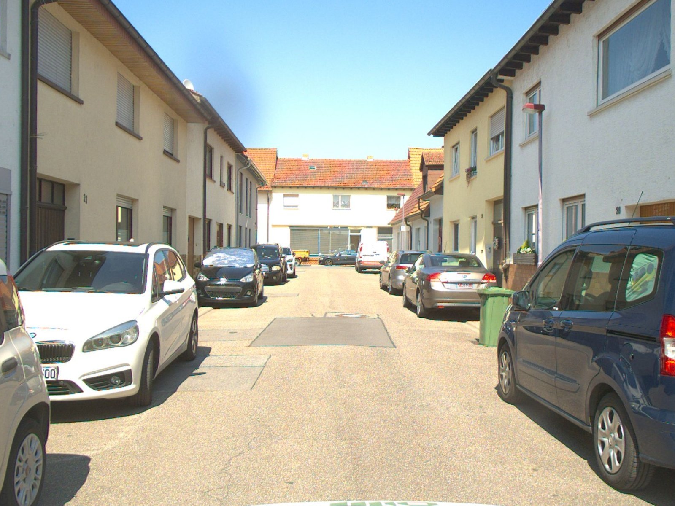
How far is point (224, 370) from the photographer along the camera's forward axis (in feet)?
28.4

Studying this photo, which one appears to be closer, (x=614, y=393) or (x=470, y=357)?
(x=614, y=393)

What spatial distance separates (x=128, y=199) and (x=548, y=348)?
1318 centimetres

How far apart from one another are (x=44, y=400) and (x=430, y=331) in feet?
31.1

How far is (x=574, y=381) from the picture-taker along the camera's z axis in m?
5.29

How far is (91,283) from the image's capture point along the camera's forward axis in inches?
330

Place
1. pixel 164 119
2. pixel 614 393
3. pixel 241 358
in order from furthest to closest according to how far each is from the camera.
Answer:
pixel 164 119 > pixel 241 358 > pixel 614 393

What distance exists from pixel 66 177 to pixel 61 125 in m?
0.91

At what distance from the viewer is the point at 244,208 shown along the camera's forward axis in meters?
39.5

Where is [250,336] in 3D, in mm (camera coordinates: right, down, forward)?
(-1499, 1370, 11760)

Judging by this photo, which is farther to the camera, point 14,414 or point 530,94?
point 530,94

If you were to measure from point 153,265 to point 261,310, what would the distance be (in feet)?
29.9

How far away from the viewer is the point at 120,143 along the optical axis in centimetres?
1566

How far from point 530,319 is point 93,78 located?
1079 centimetres

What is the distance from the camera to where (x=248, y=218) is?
42.2m

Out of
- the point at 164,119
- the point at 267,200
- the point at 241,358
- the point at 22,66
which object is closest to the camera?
the point at 241,358

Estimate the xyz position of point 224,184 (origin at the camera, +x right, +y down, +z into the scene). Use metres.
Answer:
(-5.24, -3.01, 31.52)

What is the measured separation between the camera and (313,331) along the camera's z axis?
12.3 m

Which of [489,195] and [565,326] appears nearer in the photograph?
[565,326]

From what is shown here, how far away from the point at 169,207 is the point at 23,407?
708 inches

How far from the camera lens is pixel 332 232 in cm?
5965

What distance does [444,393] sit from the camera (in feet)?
24.2

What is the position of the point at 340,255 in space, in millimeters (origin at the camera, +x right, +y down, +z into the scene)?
(264, 222, 56827)
